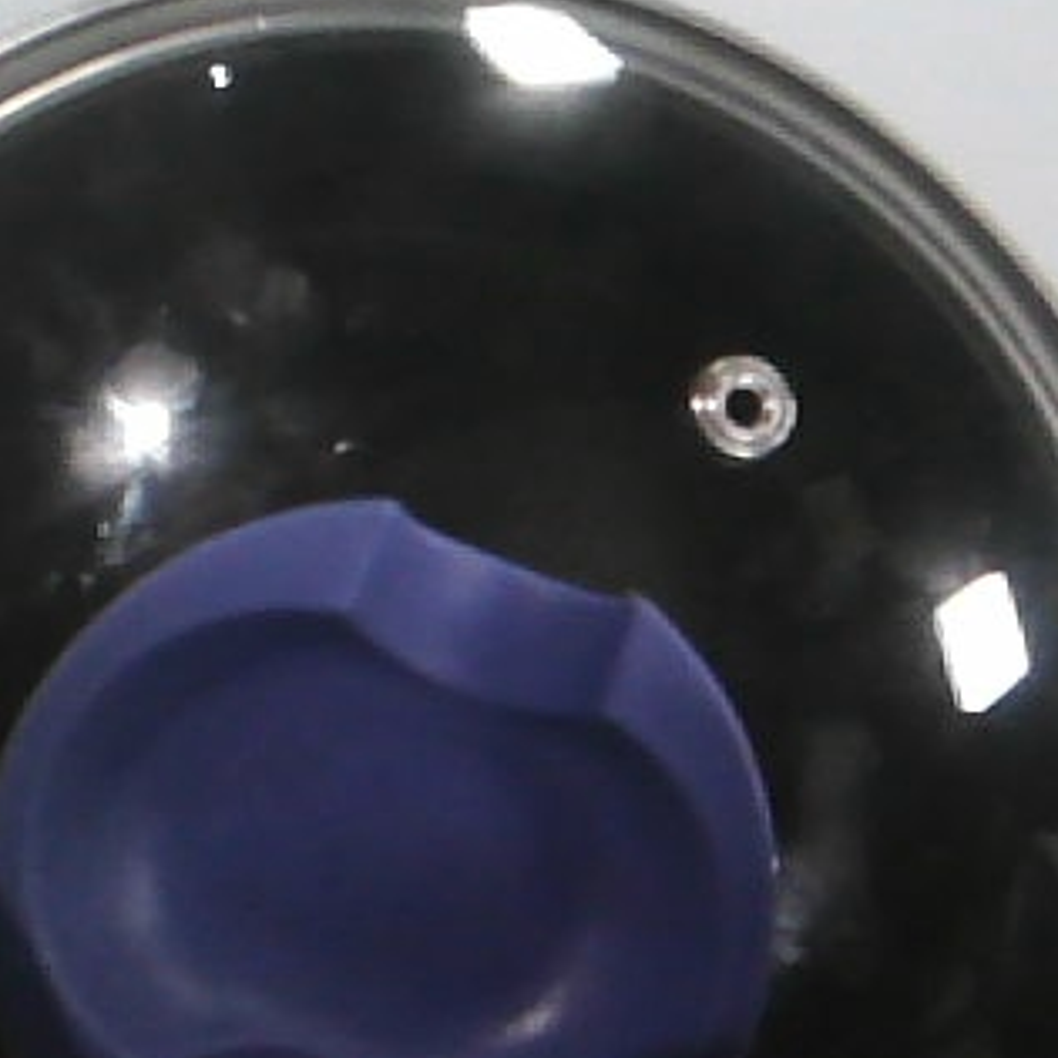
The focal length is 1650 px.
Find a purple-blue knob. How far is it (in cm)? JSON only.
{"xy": [381, 841], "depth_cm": 12.1}
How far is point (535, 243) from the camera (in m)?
0.16
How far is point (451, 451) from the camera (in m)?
0.16
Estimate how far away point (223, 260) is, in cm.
16.1
